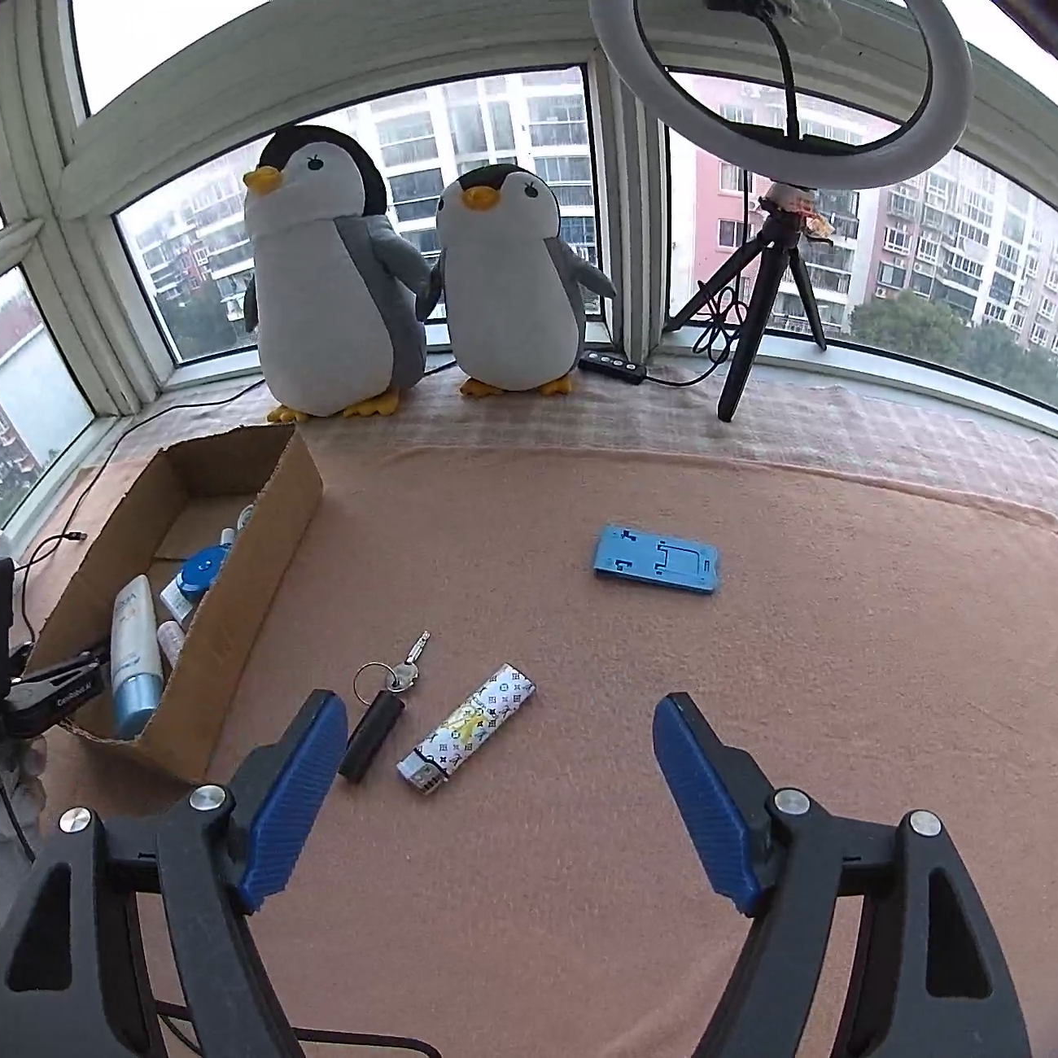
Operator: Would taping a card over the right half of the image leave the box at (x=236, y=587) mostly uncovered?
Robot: yes
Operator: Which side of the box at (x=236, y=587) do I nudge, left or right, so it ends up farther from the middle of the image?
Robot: right
